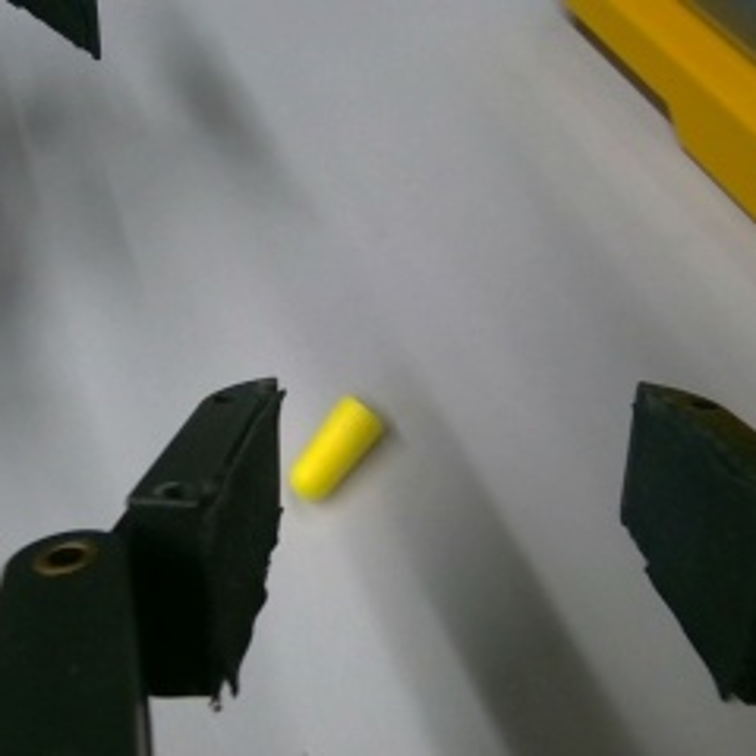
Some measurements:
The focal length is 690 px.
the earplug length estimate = 2.6 centimetres
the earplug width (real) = 1.2 centimetres
